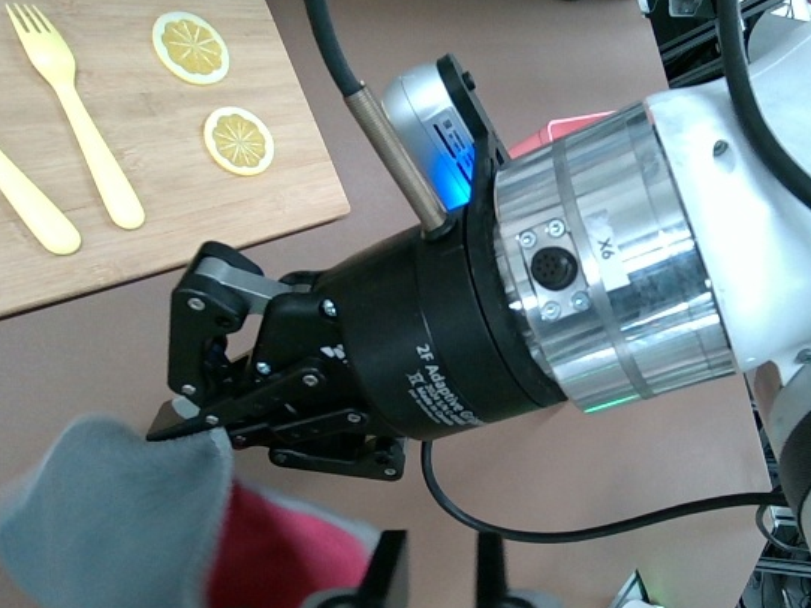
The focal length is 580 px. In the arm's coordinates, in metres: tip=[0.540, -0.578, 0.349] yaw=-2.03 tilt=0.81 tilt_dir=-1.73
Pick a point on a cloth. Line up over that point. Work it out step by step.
Cloth: at (133, 535)
Where the gripper would land: (251, 519)
Offset right in the picture ≈ -0.033 m
Offset up in the picture ≈ -0.008 m
Picture right, in the arm's axes = (cos(yaw), sin(yaw)) = (cos(-2.03), sin(-2.03)) = (-0.443, -0.896)
Picture up, in the arm's axes = (-sin(yaw), cos(yaw)) = (0.896, -0.443)
Move = offset right · picture right + offset up · picture up = -0.033 · (-0.443, -0.896) + (-0.008) · (0.896, -0.443) = (0.007, 0.033) m
Goal = tip + move = (0.540, -0.578) + (0.007, 0.033) = (0.547, -0.545) m
Length of the move = √(0.007² + 0.033²) = 0.034 m
Lined up to begin with (within 0.02 m)? 0.034 ≥ 0.02, so no
